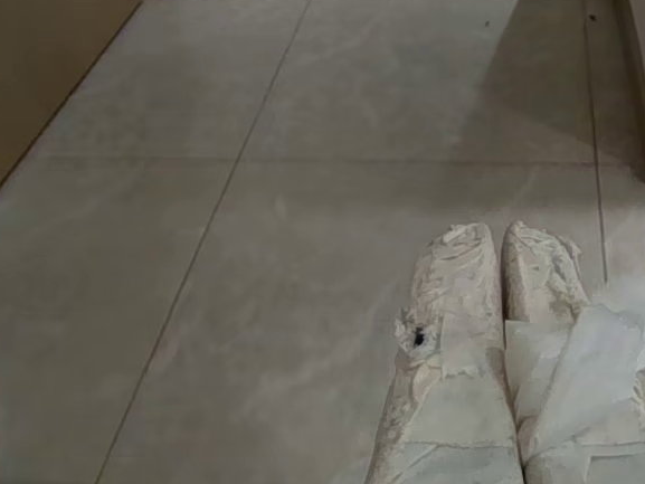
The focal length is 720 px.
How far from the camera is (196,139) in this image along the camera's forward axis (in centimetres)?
136.9

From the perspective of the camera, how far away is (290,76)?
1.479 meters

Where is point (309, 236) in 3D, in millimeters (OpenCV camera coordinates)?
(-17, -7, 1132)

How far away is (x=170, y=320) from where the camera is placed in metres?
1.054

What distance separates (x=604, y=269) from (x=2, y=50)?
1.072 metres

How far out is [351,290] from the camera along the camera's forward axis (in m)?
1.034

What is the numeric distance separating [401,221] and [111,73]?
31.08 inches

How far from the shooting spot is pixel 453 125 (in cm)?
127.9

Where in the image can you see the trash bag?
(610, 364)

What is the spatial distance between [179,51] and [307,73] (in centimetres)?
31.2

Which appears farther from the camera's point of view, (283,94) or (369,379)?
(283,94)

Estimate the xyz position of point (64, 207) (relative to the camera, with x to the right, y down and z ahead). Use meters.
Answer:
(-0.419, -0.054, 1.282)

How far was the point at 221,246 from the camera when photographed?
1.148 metres

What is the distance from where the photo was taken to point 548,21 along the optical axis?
1491mm

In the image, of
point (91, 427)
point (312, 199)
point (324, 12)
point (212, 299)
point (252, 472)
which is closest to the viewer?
point (252, 472)

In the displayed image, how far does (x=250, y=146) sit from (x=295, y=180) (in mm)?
137

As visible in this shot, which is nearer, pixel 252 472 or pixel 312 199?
pixel 252 472

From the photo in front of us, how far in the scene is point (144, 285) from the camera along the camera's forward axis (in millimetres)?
1113
